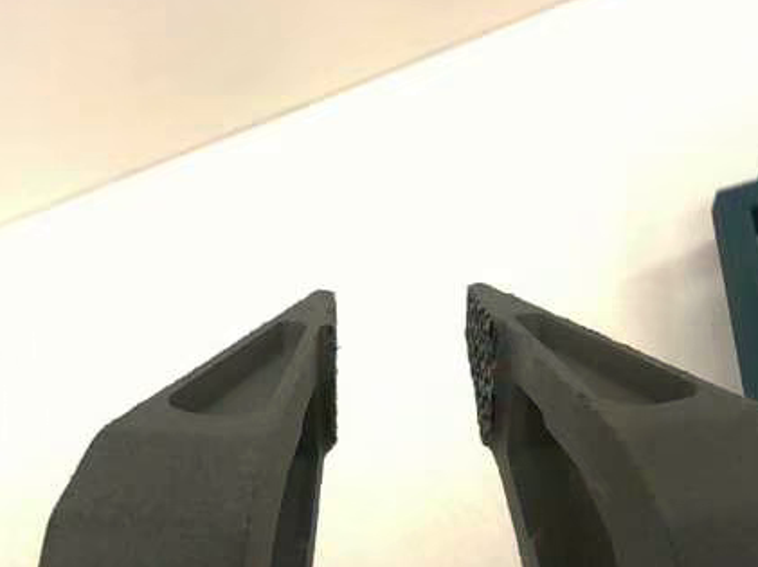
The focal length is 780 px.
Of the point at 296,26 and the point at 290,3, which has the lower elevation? The point at 296,26
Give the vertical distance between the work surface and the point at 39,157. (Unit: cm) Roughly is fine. 5 cm
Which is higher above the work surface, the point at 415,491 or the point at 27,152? The point at 27,152
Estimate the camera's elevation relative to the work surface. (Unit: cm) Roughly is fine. 46 cm
